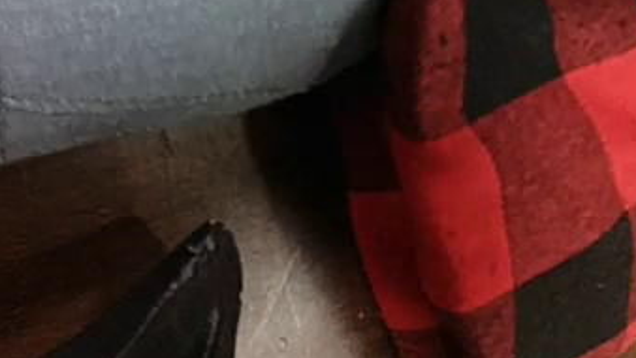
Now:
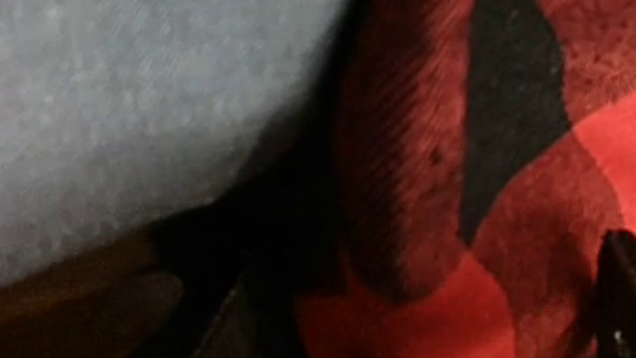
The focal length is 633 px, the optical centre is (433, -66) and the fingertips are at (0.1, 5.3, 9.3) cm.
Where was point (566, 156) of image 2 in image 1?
[554, 92]
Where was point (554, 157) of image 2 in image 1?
[545, 91]
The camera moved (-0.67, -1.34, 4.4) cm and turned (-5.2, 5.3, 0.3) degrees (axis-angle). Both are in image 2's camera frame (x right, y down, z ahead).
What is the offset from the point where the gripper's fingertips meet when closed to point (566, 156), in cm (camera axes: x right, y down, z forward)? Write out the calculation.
In image 1: (554, 92)
Lens distortion: large, but it has little effect on this depth
With the camera's turn undone = (554, 92) rotated by (5.2, -5.3, -0.3) degrees = (493, 30)
Parallax in y = 30 - 156 = -126 px
Pixels from centre = 30 - (-66) = 96 px
Depth = (focal length * move down - pixels from centre * move ahead) / parallax = (633 * (-1.34) - 96 * 4.4) / (-126) = (-848.22 - 422.4) / (-126) = -1270.62 / (-126) = 10.1 cm
Right of the camera: about 2.2 cm
Down from the camera: about 3.7 cm
Offset = (right, down, depth) - fingertips = (2.2, 3.7, 10.1) - (0.1, 5.3, 9.3) = (2.1, -1.6, 0.8) cm
Between the fingers? maybe
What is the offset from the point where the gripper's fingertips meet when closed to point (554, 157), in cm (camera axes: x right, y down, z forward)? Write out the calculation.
In image 1: (545, 91)
Lens distortion: large, but it has little effect on this depth
With the camera's turn undone = (545, 91) rotated by (5.2, -5.3, -0.3) degrees = (485, 29)
Parallax in y = 29 - 157 = -128 px
Pixels from centre = 29 - (-66) = 95 px
Depth = (focal length * move down - pixels from centre * move ahead) / parallax = (633 * (-1.34) - 95 * 4.4) / (-128) = (-848.22 - 418) / (-128) = -1266.22 / (-128) = 9.9 cm
Right of the camera: about 2.0 cm
Down from the camera: about 3.7 cm
Offset = (right, down, depth) - fingertips = (2.0, 3.7, 9.9) - (0.1, 5.3, 9.3) = (1.9, -1.6, 0.6) cm
Between the fingers? maybe
